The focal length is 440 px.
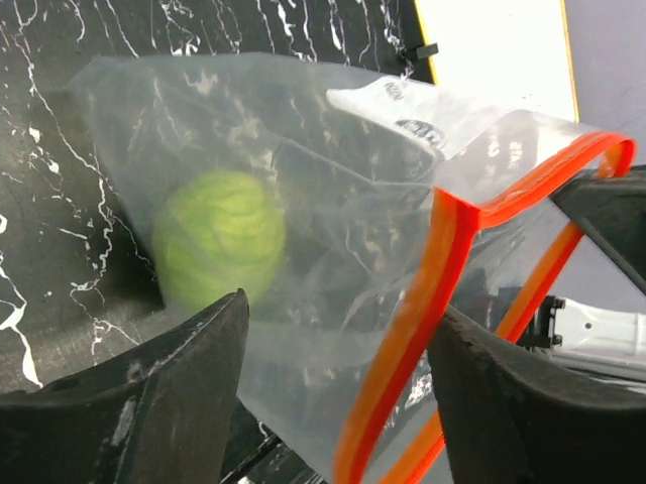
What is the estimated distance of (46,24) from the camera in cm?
28.5

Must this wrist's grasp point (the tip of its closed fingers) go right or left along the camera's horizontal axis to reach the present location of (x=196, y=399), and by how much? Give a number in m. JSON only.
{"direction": "left", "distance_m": 0.032}

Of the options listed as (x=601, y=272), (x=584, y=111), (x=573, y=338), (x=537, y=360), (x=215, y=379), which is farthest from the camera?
(x=601, y=272)

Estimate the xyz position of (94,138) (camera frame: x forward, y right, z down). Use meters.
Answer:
(0.305, -0.157, -0.071)

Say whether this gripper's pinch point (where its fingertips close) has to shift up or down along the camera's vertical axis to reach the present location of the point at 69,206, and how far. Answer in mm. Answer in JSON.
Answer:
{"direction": "up", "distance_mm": 44}

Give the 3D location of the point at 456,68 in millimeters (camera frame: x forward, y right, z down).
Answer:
(565, 176, -228)

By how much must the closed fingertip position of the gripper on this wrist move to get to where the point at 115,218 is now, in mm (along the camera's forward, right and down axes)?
(165, -150, -37)

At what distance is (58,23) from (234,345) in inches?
10.93

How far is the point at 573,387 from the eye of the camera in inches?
2.60

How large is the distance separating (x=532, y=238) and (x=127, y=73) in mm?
285

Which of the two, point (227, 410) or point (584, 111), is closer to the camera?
point (227, 410)

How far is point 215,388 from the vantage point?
4.39 inches

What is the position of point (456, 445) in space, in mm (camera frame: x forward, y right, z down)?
(100, 31, 48)

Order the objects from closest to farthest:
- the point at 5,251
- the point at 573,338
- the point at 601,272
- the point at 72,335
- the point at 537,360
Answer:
the point at 537,360
the point at 5,251
the point at 72,335
the point at 573,338
the point at 601,272

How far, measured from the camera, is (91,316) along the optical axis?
30.3cm

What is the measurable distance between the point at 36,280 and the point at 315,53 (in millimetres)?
327

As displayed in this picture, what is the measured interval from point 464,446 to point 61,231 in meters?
0.287

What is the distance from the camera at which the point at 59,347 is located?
0.288 metres

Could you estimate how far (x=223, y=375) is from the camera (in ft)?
0.388

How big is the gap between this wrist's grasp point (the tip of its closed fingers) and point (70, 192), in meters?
0.231

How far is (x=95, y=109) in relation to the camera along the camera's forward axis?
0.304m

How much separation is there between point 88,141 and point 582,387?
324 mm

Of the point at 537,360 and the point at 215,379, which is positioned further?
the point at 215,379

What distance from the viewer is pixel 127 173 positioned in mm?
309

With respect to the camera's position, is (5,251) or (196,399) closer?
(196,399)

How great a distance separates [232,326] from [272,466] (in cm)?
33.9

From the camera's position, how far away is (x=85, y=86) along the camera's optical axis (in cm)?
30.1
